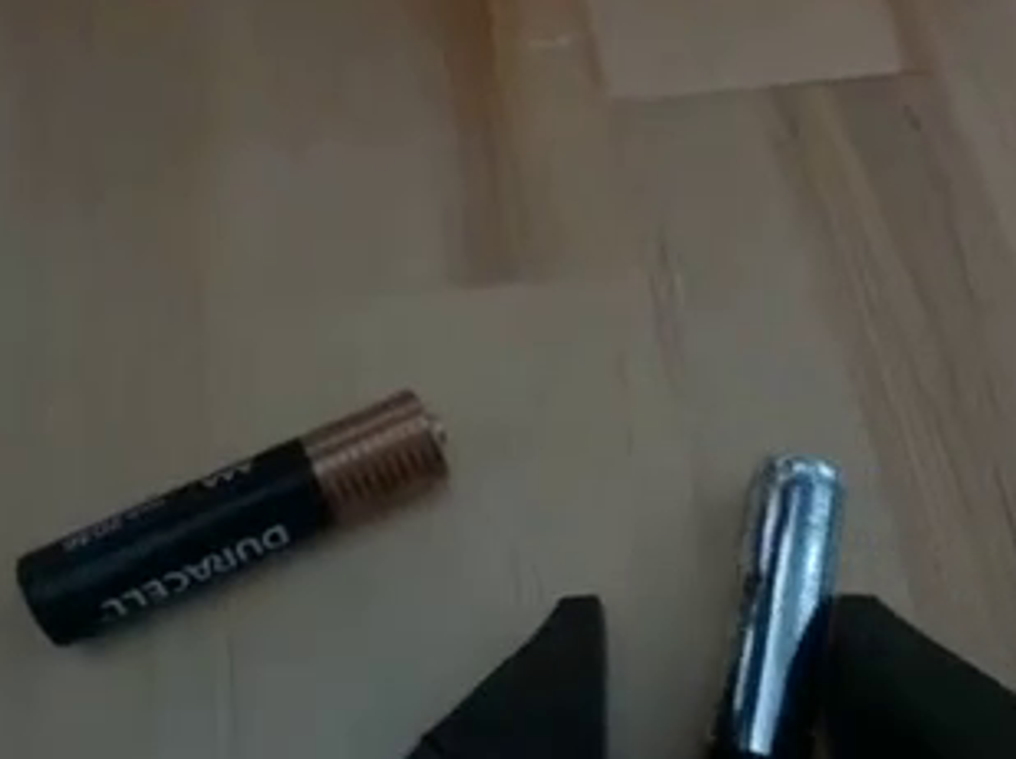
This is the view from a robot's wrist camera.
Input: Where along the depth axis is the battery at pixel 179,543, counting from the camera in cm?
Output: Around 9.9 centimeters
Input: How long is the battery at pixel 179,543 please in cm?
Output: Around 4.0 centimeters
